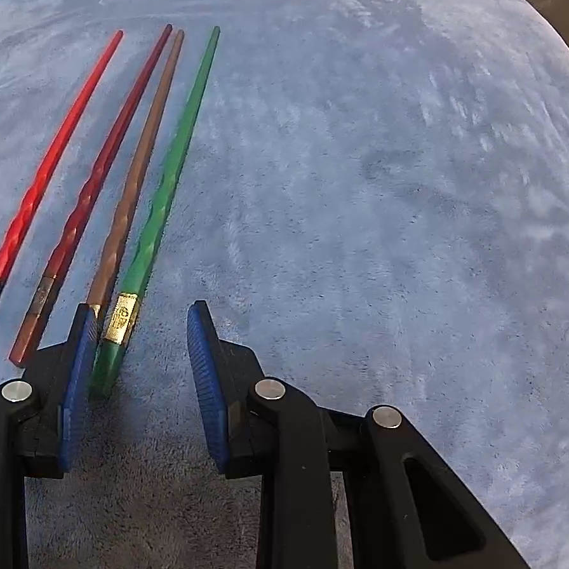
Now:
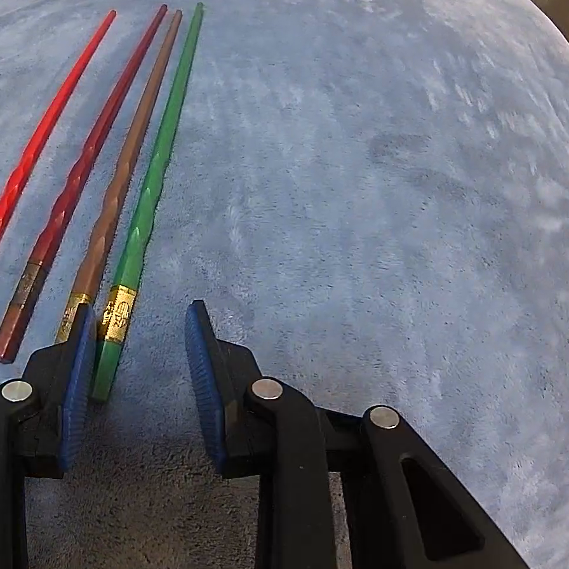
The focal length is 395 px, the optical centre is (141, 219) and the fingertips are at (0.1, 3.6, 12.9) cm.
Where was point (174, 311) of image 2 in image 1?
[176, 319]
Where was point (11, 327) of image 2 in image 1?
[27, 334]
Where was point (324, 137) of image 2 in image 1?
[319, 154]
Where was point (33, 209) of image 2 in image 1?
[47, 226]
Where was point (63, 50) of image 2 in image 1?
[73, 70]
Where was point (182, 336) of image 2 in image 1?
[183, 341]
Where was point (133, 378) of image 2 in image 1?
[138, 381]
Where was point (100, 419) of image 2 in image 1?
[106, 418]
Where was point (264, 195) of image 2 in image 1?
[261, 211]
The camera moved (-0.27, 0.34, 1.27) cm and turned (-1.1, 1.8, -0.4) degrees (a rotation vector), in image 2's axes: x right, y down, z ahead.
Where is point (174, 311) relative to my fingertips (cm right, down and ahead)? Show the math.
In image 1: (176, 319)
Lens distortion: small
Corrected for the turn = (176, 319) rotated by (1.1, -1.8, 0.4) degrees = (163, 311)
Parallax in x = 163 - 174 = -11 px
Pixels from centre = 163 - 141 = 22 px
Depth = (focal length × move right - pixels from centre × move ahead) / parallax = (395 × (-0.27) - 22 × 1.27) / (-11) = (-106.65 - 27.94) / (-11) = -134.59 / (-11) = 12.2 cm
Right of the camera = (x - centre x) × depth / focal length = (174 - 141) × 12.2 / 395 = 1.0 cm
Down from the camera = (y - centre y) × depth / focal length = (311 - 219) × 12.2 / 395 = 2.8 cm
Offset = (right, down, depth) - fingertips = (1.0, 2.8, 12.2) - (0.1, 3.6, 12.9) = (0.9, -0.8, -0.7) cm
Between the fingers? yes
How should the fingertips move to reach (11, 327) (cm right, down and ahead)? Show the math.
In image 1: (27, 334)
Lens distortion: small
Corrected for the turn = (27, 334) rotated by (1.1, -1.8, 0.4) degrees = (13, 326)
Parallax in x = 13 - 11 = 2 px, too small to triangulate
Depth ≈ 13.0 cm
Right of the camera ≈ -4.6 cm
Down from the camera ≈ 3.8 cm
Offset = (right, down, depth) - fingertips = (-4.6, 3.8, 13.0) - (0.1, 3.6, 12.9) = (-4.7, 0.2, 0.1) cm
Between the fingers? maybe
